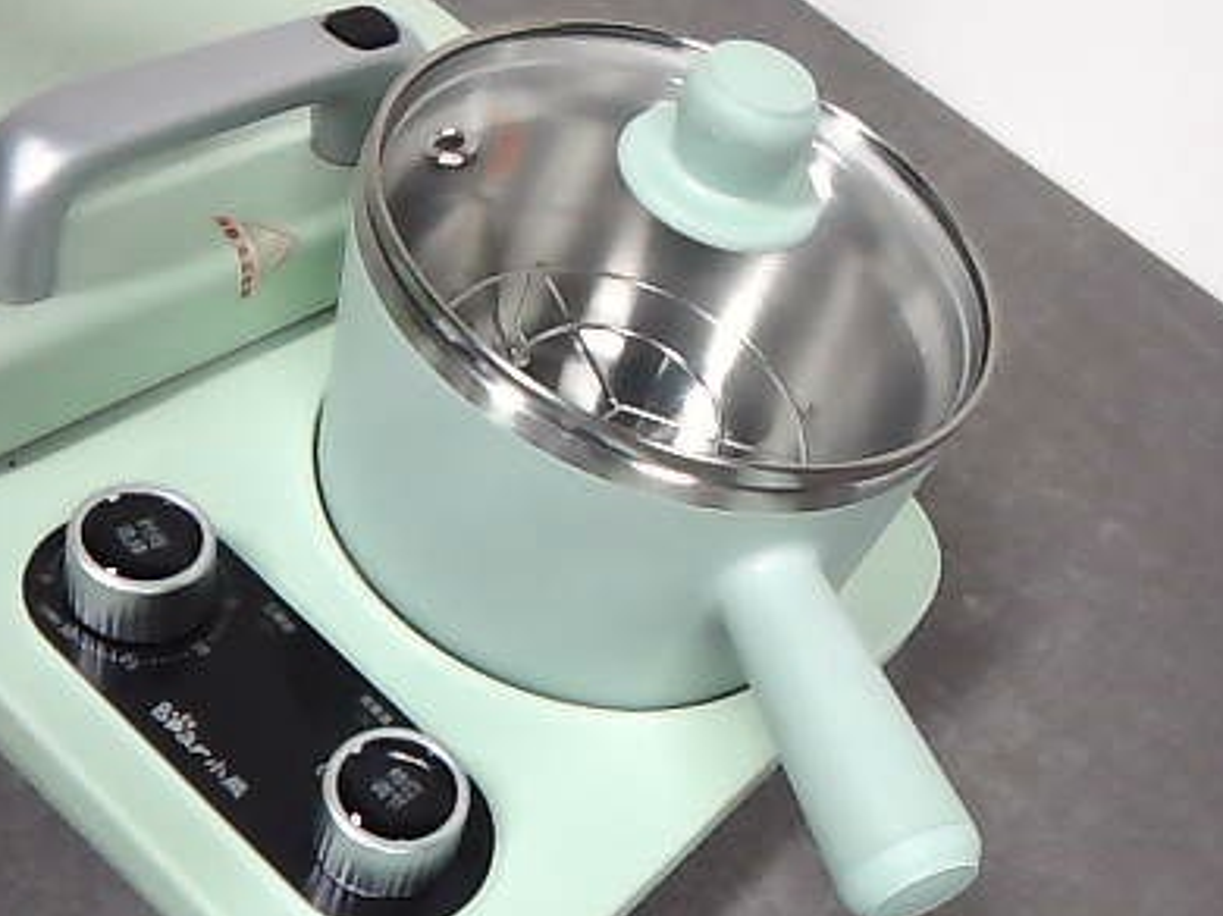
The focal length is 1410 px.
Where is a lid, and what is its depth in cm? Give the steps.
Position in the image: (569, 221)
Endpoints: (358, 219), (988, 311)
Size in the image = √((988 − 358)² + (311 − 219)²) = 637 px
Physical size ≈ 15.6 cm
Distance from the camera = focal length × physical size / size in the image = 1410 × 15.6 / 637 = 34.5 cm
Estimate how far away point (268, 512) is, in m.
0.371
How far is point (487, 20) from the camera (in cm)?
64.3
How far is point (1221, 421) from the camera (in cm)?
62.7
